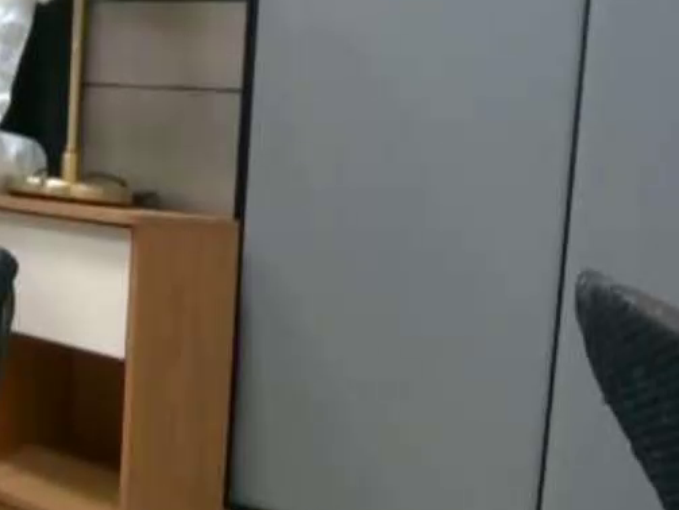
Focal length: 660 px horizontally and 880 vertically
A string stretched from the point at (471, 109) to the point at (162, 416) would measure 61cm.
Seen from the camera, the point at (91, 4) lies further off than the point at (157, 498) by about 27cm.
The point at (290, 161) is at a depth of 118cm.
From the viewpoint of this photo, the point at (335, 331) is 117cm away.
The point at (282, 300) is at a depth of 119cm.
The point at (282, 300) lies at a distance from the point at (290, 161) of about 19cm.
